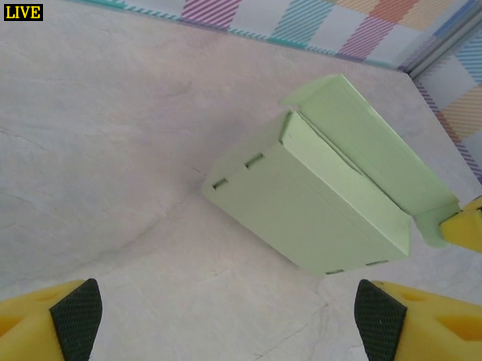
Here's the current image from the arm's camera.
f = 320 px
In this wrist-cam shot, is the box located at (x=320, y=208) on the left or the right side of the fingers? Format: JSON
{"estimate": "right"}
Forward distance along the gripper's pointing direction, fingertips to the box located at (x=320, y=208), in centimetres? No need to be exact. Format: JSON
{"estimate_cm": 14}
